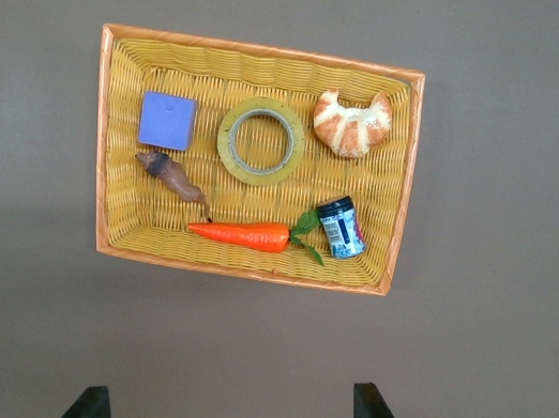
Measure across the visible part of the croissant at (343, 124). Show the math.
Physical size ≈ 9.8 cm
Endpoints: (312, 123), (390, 126)
Size in the image = √((390 - 312)² + (126 - 123)²) = 78 px
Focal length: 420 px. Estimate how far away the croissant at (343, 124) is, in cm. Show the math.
Depth = focal length · physical size / size in the image = 420 · 9.8 / 78 = 52.8 cm
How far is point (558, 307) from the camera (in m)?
0.61
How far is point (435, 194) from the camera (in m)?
0.59
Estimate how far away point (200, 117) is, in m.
0.57
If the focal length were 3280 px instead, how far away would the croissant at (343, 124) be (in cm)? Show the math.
Depth = focal length · physical size / size in the image = 3280 · 9.8 / 78 = 412.1 cm
